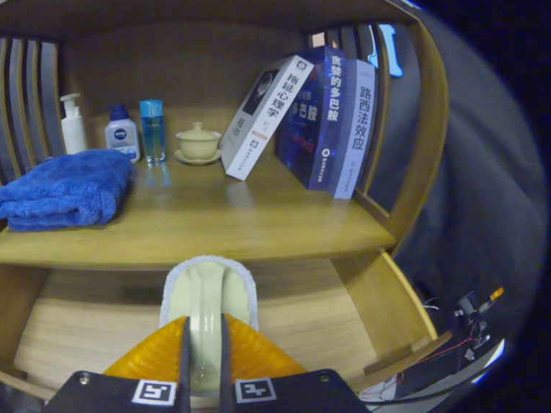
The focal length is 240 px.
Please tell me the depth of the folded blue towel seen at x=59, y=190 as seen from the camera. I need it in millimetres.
Roughly 171 mm from the viewpoint.
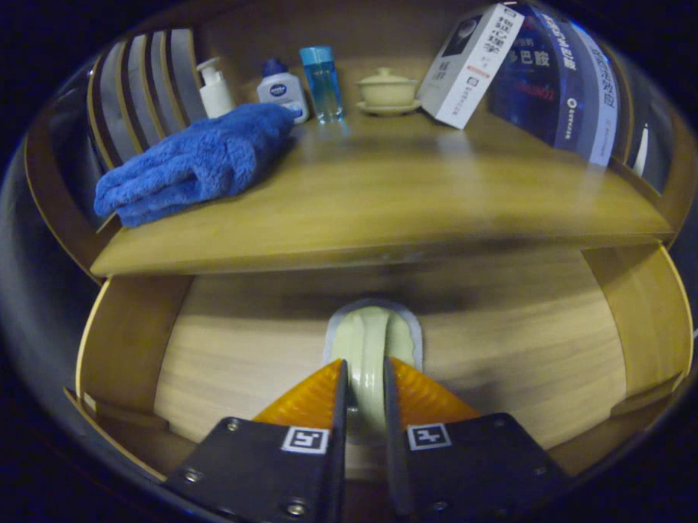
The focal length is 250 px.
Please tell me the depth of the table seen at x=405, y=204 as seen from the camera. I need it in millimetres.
Roughly 120 mm from the viewpoint.
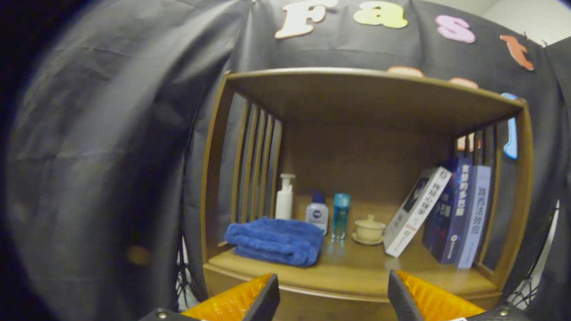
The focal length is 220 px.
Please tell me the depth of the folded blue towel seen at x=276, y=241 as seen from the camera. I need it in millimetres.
Roughly 376 mm from the viewpoint.
